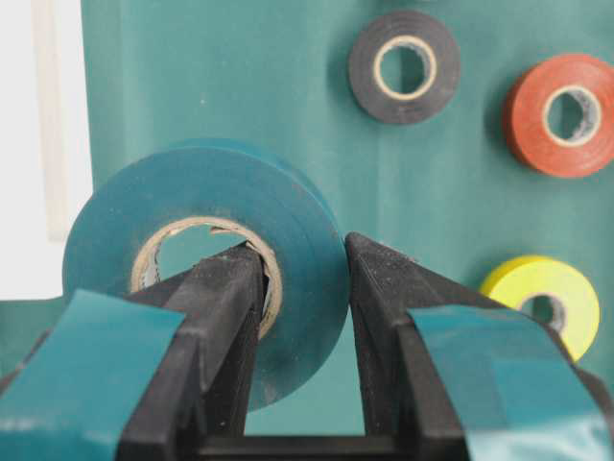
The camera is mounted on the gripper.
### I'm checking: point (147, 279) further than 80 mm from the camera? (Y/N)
Y

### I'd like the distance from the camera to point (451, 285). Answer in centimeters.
approximately 11.8 cm

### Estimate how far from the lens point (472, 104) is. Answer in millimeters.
approximately 384 mm

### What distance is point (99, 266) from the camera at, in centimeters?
approximately 14.9 cm

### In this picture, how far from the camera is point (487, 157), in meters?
approximately 0.390 m

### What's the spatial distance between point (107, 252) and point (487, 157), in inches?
approximately 11.7 in

